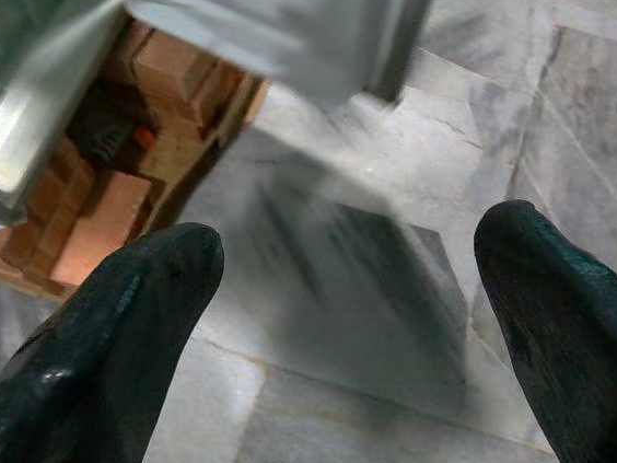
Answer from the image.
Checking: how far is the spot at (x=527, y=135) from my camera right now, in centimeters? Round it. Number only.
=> 91
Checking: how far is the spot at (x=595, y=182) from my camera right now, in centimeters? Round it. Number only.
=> 89
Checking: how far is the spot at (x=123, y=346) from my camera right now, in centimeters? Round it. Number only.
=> 6
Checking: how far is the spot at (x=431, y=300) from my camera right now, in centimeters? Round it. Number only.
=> 79
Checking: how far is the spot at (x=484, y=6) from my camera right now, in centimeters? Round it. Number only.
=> 103
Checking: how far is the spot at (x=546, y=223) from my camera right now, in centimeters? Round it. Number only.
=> 8
